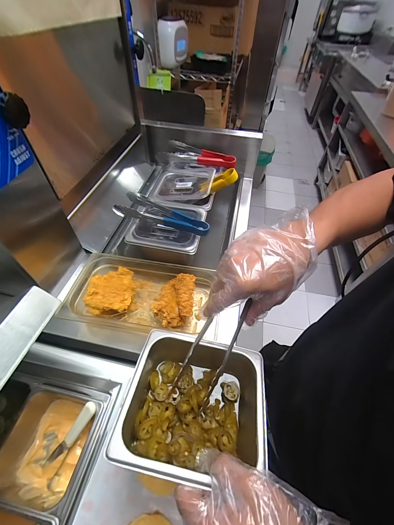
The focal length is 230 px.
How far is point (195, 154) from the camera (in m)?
0.732
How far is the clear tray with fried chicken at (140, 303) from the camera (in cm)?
51.5
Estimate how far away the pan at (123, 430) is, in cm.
31.0
